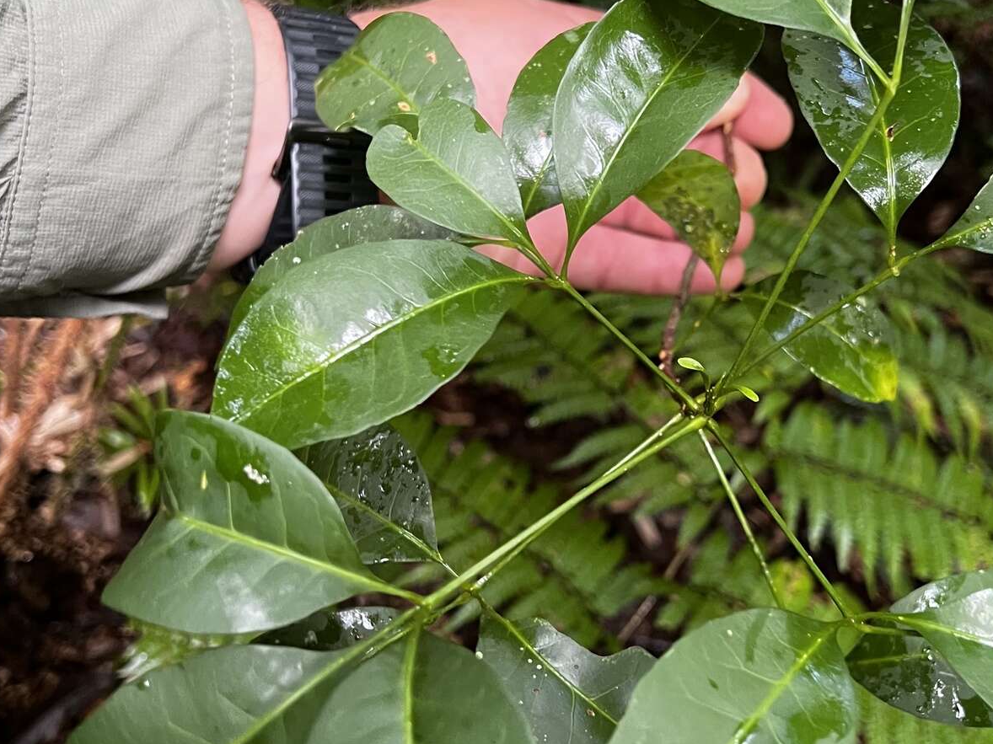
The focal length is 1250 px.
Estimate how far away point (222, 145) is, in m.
0.361
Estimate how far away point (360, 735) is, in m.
0.195
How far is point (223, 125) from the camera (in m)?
0.359
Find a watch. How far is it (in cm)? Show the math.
Location: (310, 145)
Edges: (248, 280), (324, 13)
Span in the image = √((324 − 248)² + (280 − 13)²) = 278 px
Actual span ≈ 7.9 cm
Distance from the camera = focal length × actual span / span in the image = 1250 × 7.9 / 278 = 35.5 cm
